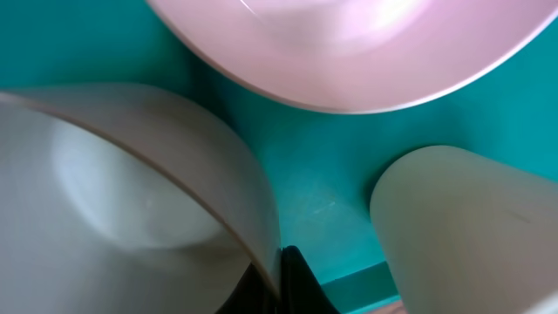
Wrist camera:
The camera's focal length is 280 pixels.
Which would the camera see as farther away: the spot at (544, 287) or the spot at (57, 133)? spot at (57, 133)
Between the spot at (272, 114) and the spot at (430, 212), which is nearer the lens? spot at (430, 212)
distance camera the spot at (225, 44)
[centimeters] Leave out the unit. 7.7
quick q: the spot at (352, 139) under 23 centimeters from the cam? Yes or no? yes
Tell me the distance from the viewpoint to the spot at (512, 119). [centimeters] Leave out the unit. 13.3
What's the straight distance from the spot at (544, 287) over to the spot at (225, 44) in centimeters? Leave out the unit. 9.1
